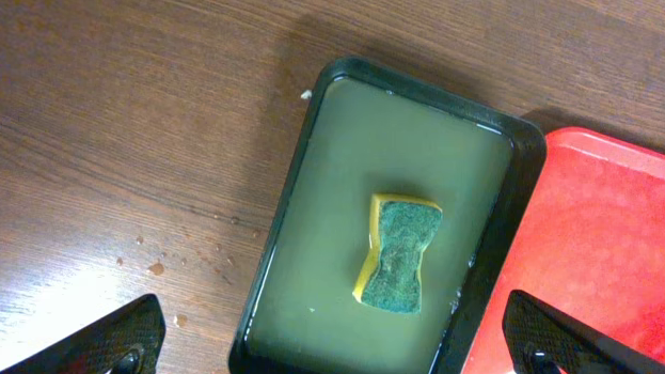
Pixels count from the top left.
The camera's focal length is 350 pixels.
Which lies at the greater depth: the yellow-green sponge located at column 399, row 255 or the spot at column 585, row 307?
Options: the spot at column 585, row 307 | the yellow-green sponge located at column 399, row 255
the spot at column 585, row 307

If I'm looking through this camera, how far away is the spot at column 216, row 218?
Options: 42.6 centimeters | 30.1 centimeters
30.1 centimeters

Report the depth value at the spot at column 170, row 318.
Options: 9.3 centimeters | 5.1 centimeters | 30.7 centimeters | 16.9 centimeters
30.7 centimeters

